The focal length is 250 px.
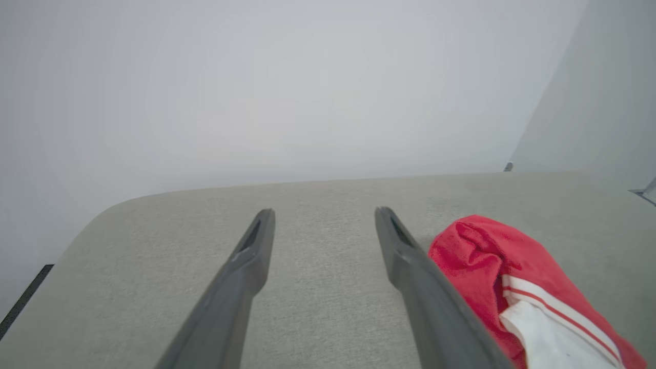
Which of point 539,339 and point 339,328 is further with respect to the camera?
point 339,328

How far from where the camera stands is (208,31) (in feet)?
1.373

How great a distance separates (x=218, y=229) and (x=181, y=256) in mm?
58

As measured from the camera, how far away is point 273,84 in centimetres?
48.7

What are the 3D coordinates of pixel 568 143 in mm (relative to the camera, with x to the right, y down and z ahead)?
(787, -108, 791)

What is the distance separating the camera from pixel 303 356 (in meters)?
0.226

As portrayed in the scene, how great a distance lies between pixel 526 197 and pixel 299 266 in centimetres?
42.1

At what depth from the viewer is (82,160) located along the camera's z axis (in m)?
0.493

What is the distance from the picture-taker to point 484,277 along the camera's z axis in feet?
0.690

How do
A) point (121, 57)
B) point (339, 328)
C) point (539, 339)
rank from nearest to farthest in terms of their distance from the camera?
1. point (539, 339)
2. point (339, 328)
3. point (121, 57)

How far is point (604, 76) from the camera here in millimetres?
668

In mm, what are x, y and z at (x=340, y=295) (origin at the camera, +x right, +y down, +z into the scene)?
(14, 130, 274)

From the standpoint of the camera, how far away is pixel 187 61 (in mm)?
437

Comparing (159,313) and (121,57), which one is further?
(121,57)

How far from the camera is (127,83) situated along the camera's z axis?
0.435 metres

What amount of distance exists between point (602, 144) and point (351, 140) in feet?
3.092

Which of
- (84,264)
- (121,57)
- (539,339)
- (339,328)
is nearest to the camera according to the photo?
(539,339)

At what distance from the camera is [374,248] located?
1.077 ft

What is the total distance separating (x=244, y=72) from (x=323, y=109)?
0.172 metres

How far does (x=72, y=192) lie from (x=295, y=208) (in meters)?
0.524

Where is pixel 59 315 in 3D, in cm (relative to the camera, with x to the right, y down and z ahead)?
(-29.0, 15.1, 25.2)

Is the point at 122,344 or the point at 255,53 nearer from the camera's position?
the point at 122,344
